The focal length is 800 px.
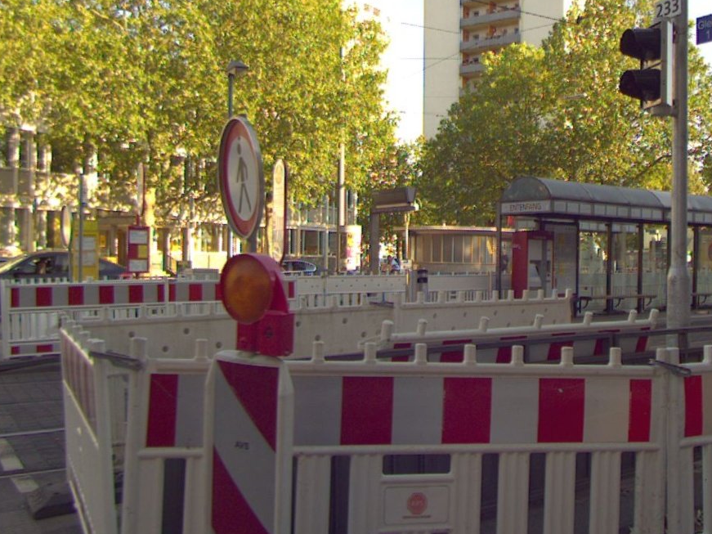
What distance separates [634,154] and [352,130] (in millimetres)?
18645

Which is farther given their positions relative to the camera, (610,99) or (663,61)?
(610,99)

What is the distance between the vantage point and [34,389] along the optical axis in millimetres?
9236

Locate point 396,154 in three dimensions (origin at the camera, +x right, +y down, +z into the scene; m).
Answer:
(3.66, -9.38, 70.08)

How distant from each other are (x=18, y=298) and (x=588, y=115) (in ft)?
146

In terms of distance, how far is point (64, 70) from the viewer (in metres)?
29.3

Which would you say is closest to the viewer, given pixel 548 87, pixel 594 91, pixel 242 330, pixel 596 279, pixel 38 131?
pixel 242 330

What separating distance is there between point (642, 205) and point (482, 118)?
38.4 m

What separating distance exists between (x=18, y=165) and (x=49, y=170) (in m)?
1.74

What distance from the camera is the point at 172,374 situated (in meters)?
5.13

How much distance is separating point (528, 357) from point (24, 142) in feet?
134

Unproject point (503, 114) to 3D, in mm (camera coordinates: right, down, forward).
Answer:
(10110, -9972, 53927)

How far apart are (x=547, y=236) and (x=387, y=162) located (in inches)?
2190

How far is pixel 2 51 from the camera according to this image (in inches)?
1108

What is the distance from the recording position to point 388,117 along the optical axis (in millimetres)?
44552

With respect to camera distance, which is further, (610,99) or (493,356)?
(610,99)

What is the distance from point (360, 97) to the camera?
128 feet

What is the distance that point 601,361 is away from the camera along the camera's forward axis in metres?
3.30

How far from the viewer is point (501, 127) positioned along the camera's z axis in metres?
53.4

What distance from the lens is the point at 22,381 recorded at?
10557mm

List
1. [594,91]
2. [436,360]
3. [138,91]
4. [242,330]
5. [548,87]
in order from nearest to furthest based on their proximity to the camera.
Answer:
[242,330], [436,360], [138,91], [594,91], [548,87]

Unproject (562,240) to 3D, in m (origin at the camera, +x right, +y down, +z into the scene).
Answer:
(5.03, -0.61, 19.07)

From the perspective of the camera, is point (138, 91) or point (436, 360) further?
point (138, 91)
